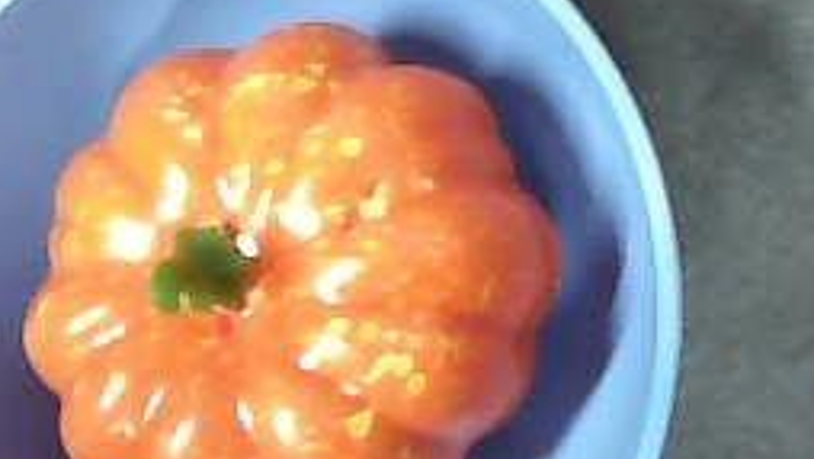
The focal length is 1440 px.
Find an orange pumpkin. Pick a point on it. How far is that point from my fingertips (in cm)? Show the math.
Where the fingertips would meet: pixel (469, 378), depth: about 12.3 cm
Orange pumpkin: pixel (293, 300), depth: about 20.8 cm
Ahead = object depth - fingertip depth = 20.8 - 12.3 = 8.5 cm
Right of the fingertips: about -2.5 cm
Down from the fingertips: about 0.9 cm
Total distance = sqrt(ahead^2 + right^2 + down^2) = sqrt(8.5^2 + (-2.5)^2 + 0.9^2) = 8.9 cm
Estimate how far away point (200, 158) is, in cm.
21.6
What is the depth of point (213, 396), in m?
0.208
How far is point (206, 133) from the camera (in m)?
0.217
